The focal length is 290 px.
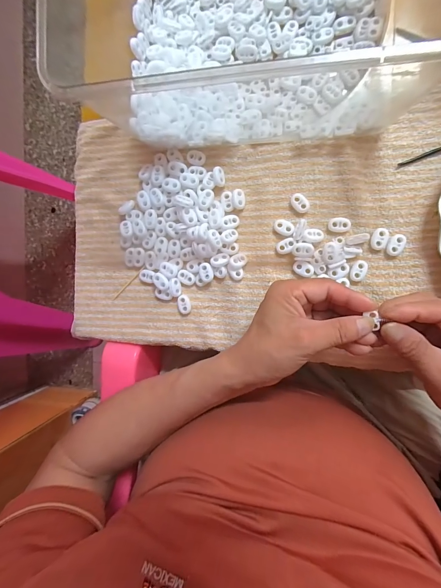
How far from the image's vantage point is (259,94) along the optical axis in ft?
1.029

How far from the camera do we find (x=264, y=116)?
1.018ft

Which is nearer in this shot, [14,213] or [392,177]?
[392,177]

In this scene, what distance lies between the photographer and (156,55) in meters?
0.309

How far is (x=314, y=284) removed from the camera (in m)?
0.252

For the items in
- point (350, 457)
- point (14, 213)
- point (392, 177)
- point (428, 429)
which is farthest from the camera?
point (14, 213)

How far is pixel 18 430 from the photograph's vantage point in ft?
2.136

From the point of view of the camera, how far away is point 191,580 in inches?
7.13

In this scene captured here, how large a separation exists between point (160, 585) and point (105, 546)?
4.4cm

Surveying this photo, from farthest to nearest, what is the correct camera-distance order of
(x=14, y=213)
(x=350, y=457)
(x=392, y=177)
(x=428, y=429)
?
1. (x=14, y=213)
2. (x=428, y=429)
3. (x=392, y=177)
4. (x=350, y=457)

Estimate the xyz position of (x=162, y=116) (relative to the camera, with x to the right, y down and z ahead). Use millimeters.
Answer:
(-61, -186, 301)

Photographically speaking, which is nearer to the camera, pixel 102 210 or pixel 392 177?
pixel 392 177

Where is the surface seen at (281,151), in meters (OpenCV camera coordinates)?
(0.067, -0.156, 0.315)

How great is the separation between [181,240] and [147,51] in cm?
20.3

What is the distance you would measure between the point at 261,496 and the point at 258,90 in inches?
15.54

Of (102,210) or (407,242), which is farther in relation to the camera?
(102,210)

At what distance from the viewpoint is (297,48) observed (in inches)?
11.75

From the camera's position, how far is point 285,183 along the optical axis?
1.035 feet

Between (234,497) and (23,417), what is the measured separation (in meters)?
0.689

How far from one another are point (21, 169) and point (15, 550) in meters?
0.696

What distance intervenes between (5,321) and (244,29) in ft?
2.580

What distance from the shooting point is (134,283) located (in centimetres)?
35.1

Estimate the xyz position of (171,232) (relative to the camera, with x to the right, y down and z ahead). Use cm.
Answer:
(-5.7, -7.1, 33.2)
